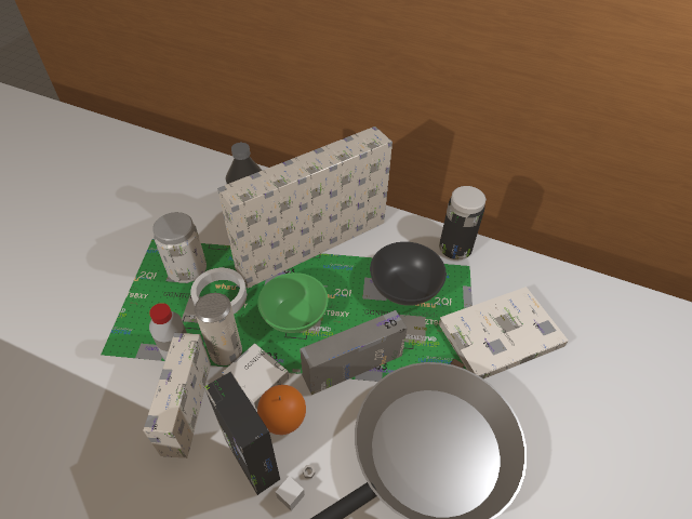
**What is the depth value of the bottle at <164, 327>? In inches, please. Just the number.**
31.6

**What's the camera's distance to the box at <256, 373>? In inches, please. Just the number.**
32.8

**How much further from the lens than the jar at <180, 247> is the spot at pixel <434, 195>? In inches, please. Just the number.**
15.2

